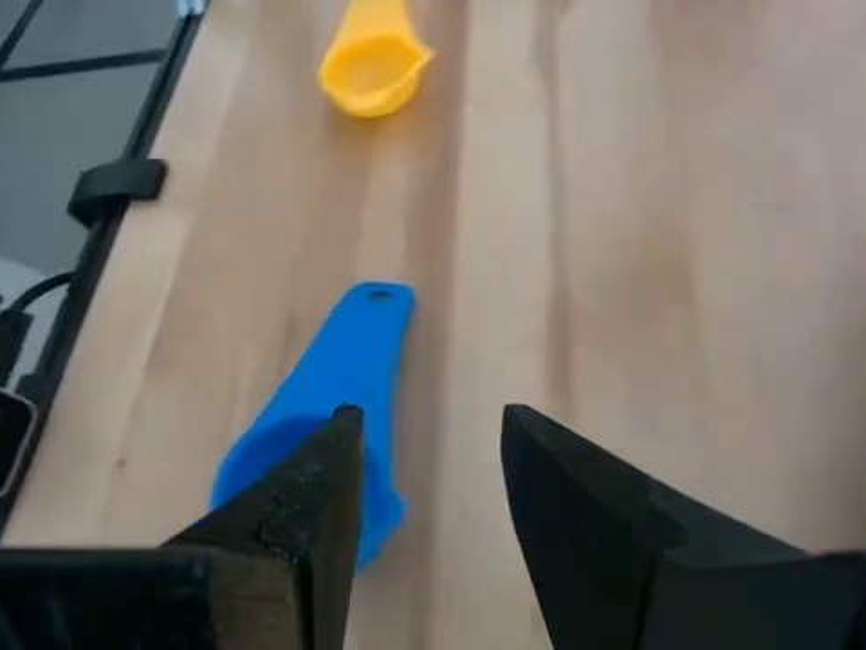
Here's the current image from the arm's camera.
- Where is the yellow cup near (372, 53) relative to my fingertips, in my own frame? No need to be exact. Tell me briefly.
- The move is 1 cm to the left, 8 cm up and 24 cm forward.
- Distance, please: fingertips to the blue cup near (347, 369). No need to be exact. Tell me briefly.
- About 11 cm from the blue cup near (347, 369).
